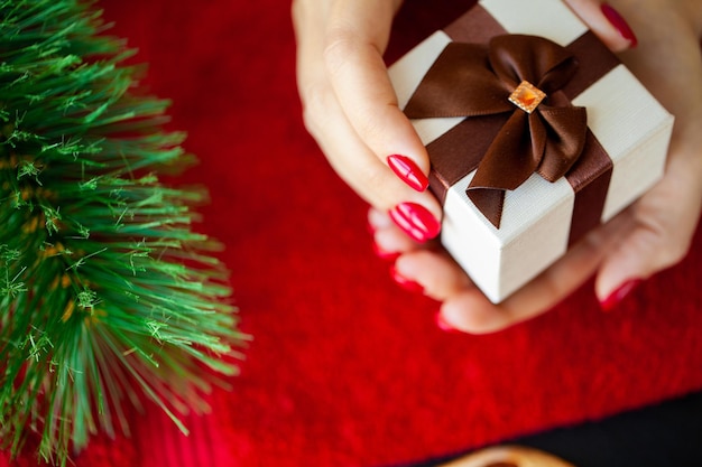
> Please tell me the depth of the brown satin bow at pixel [490, 95] as seen from the camera.
A: 296 millimeters
B: 91 millimeters
C: 135 millimeters
D: 200 millimeters
A
> Please tell me the depth of the point at [315, 261] as seen from the camera.
A: 264 millimeters
B: 379 millimeters
B
> Please tell me the depth of the point at [271, 87] as seen from the camera.
A: 822 millimeters
B: 400 millimeters
B
> Please tell me the depth of the point at [470, 377] as seen from the camera.
A: 102 millimeters
B: 367 millimeters
C: 194 millimeters
B
> Please tell me the depth of the point at [599, 65] as seen from the camera.
A: 609 millimeters
B: 303 millimeters
B
> Find the real distance, not the image one, between the brown satin bow at pixel [490, 95] and the point at [271, 87].
A: 262 millimeters
B: 179 millimeters
C: 123 millimeters
C
